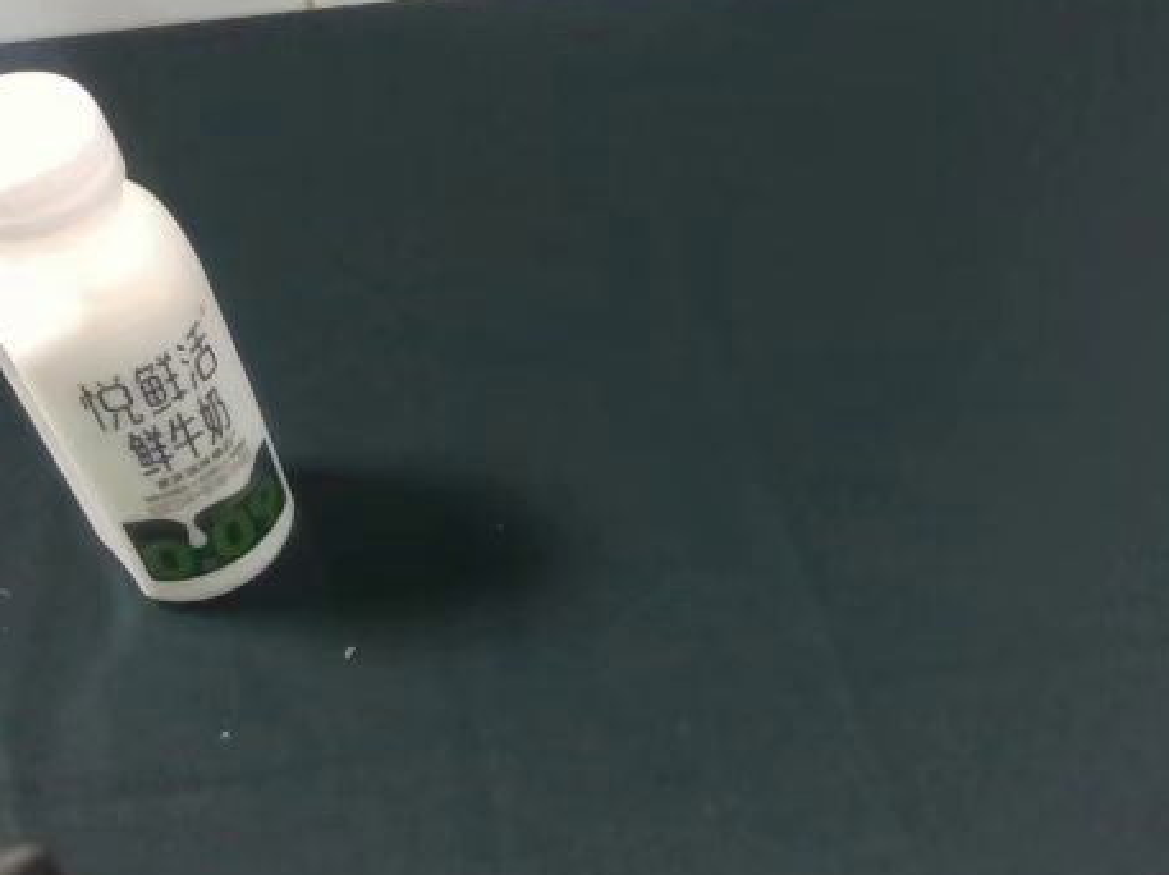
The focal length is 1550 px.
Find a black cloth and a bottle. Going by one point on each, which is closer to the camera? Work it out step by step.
Black cloth: pixel (845, 390), depth ≈ 49.8 cm
Bottle: pixel (88, 298), depth ≈ 36.5 cm
Compare the depths: 36.5 < 49.8
Closer: bottle
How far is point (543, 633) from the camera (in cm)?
44.2
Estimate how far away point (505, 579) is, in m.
0.455
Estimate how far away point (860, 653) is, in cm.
43.3
